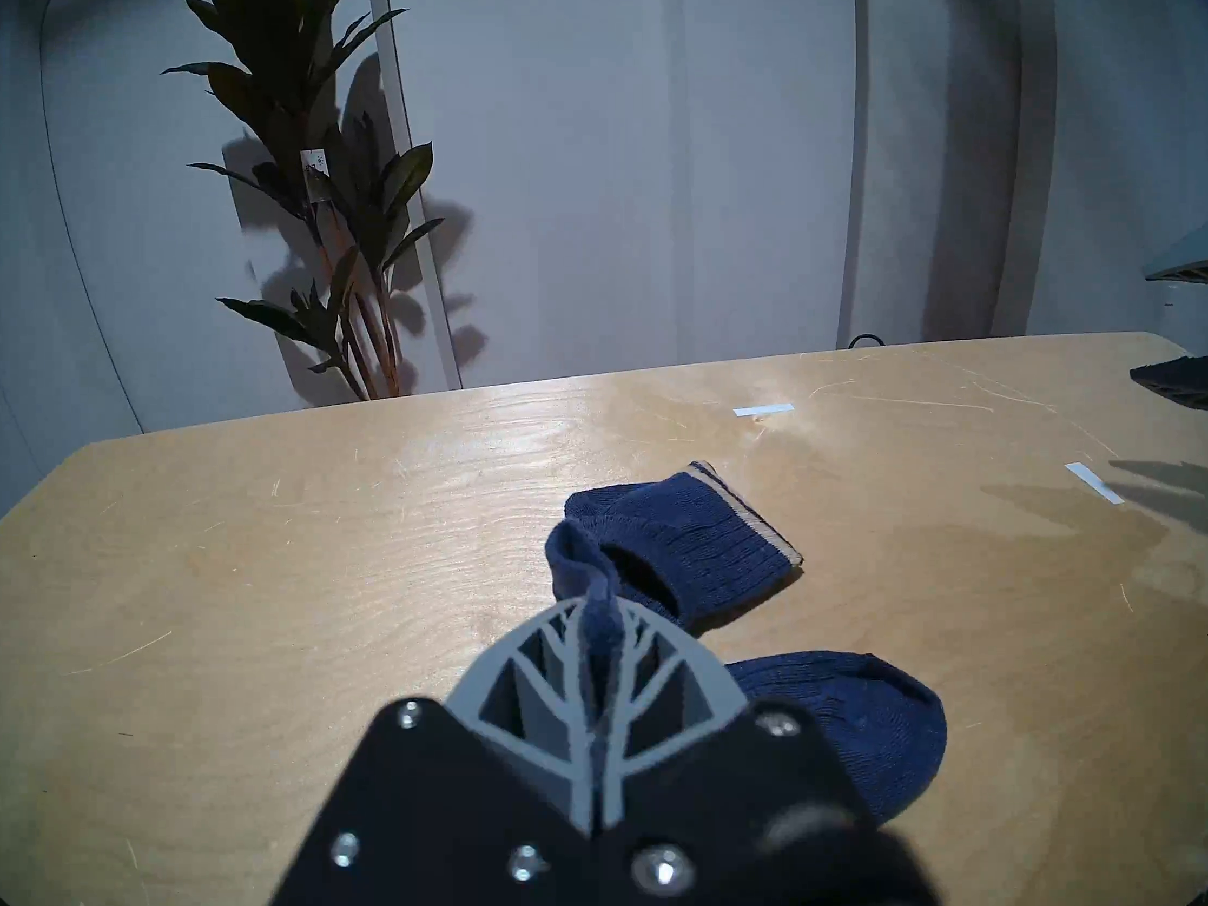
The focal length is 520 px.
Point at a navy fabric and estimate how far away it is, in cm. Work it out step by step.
Pixel: (883, 723)
Endpoints: (796, 653), (930, 781)
Span in pixels = sqrt((930 - 796)^2 + (781 - 653)^2) = 185 px
Actual span ≈ 6.3 cm
Distance from the camera = focal length * actual span / span in pixels = 520 * 6.3 / 185 = 17.7 cm
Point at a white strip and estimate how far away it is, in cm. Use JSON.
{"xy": [1080, 470], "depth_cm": 29.0}
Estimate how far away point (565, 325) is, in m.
1.814
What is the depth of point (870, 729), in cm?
16.5
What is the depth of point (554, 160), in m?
1.552
